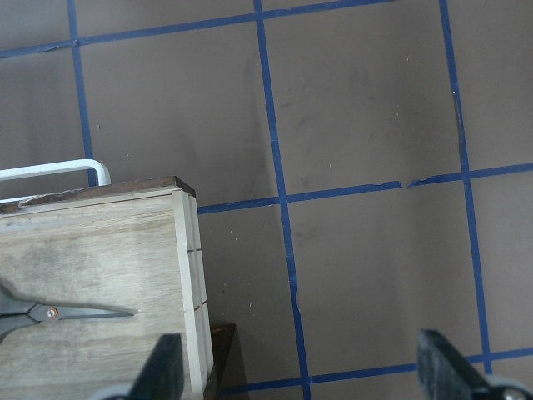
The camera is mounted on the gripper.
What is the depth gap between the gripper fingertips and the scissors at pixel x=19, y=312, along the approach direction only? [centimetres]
Approx. 21.5cm.
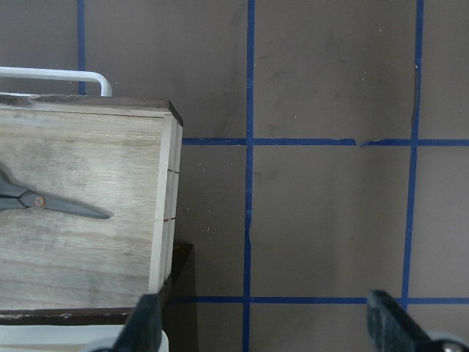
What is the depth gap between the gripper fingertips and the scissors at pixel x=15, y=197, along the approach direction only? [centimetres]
Approx. 22.3cm.
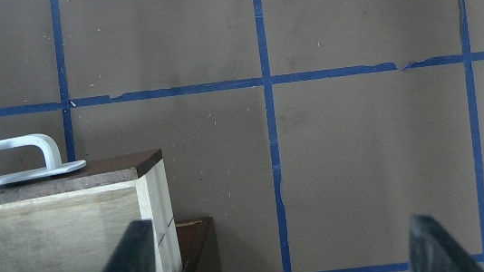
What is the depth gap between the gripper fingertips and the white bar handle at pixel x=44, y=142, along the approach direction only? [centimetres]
Approx. 23.1cm.
